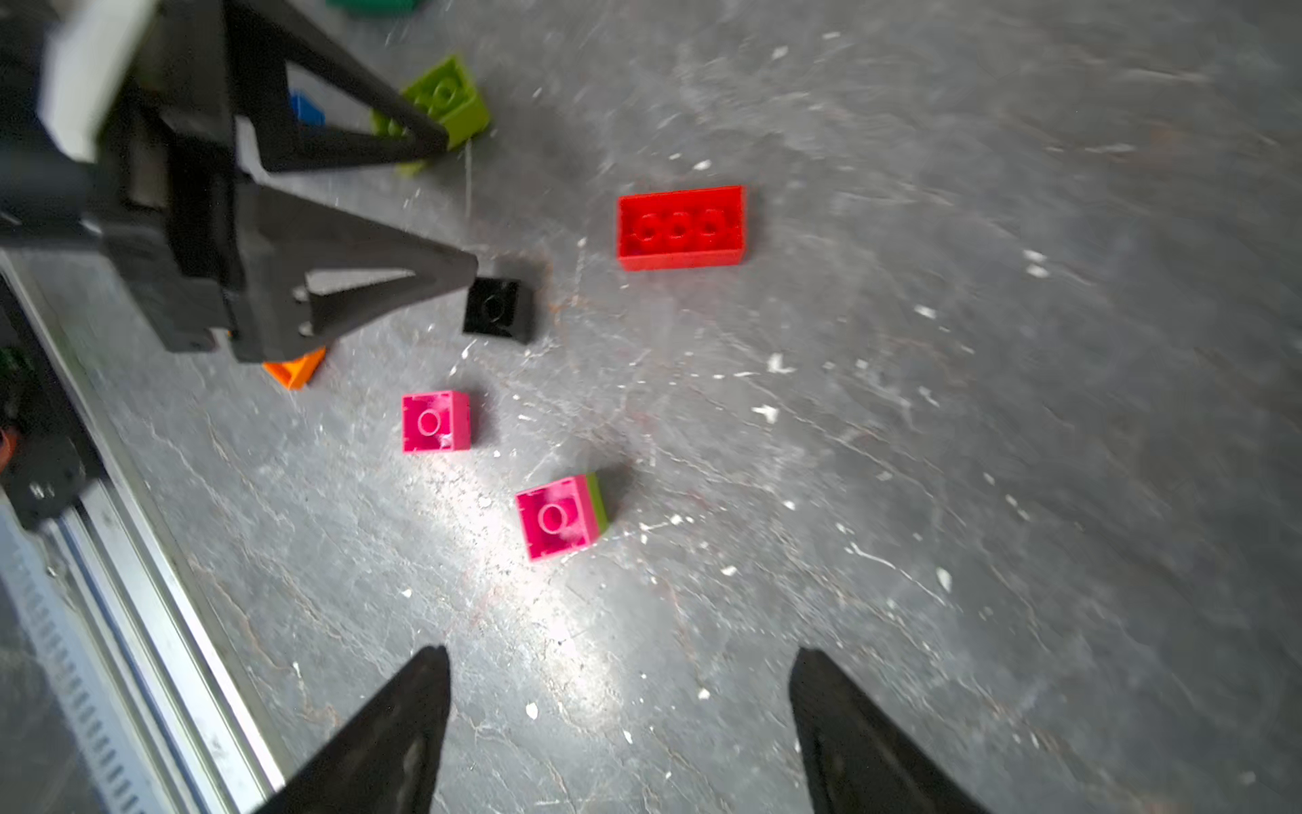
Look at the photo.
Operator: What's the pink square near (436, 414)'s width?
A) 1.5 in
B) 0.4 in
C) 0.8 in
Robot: A)
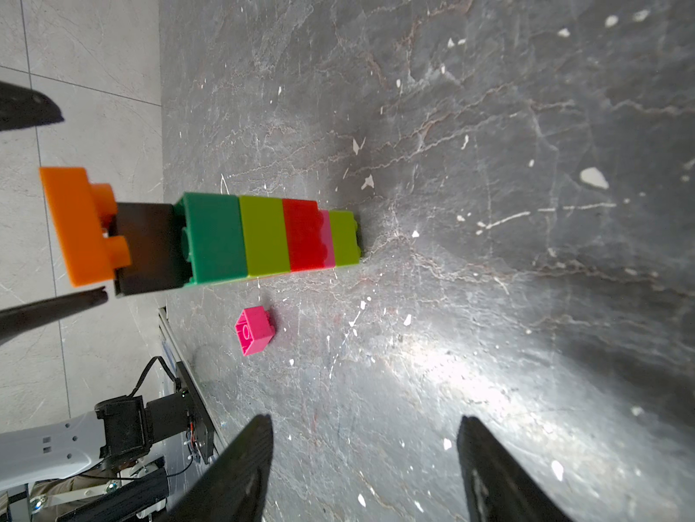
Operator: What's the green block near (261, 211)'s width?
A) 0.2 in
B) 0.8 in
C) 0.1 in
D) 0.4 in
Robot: B)
